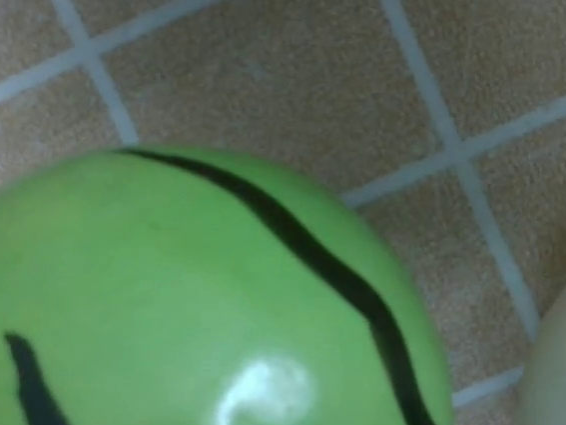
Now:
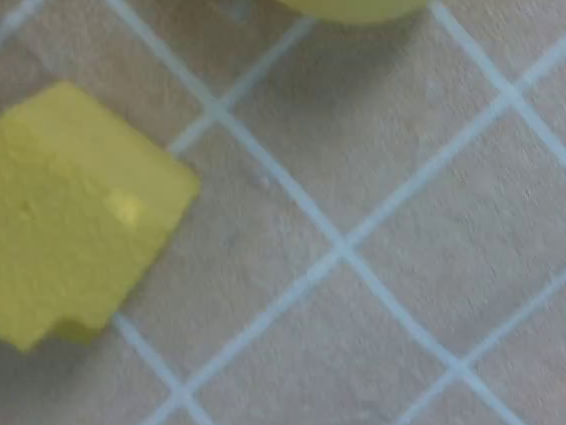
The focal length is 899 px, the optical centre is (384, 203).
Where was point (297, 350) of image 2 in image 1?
out of view
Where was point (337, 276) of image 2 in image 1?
out of view
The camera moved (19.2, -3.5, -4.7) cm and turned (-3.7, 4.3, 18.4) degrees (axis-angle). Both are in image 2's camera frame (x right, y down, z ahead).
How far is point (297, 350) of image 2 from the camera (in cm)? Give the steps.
Same point in image 1: out of view, so can't triangulate
Depth by eye ≈ 20.8 cm
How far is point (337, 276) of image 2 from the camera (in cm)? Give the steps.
Same point in image 1: out of view, so can't triangulate
Depth by eye ≈ 20.5 cm
